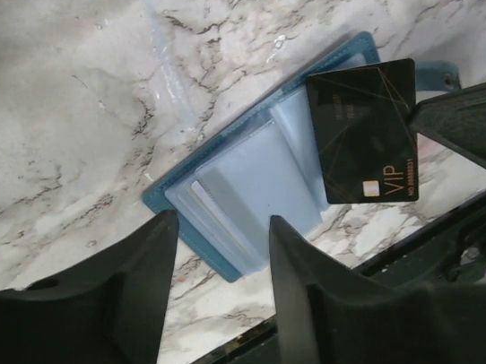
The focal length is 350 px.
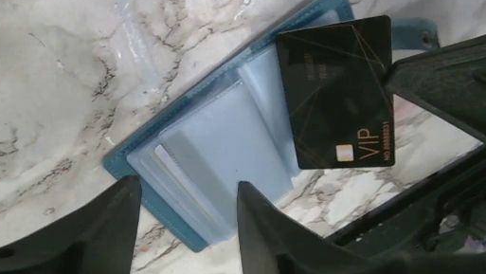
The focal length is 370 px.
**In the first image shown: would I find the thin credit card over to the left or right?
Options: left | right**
right

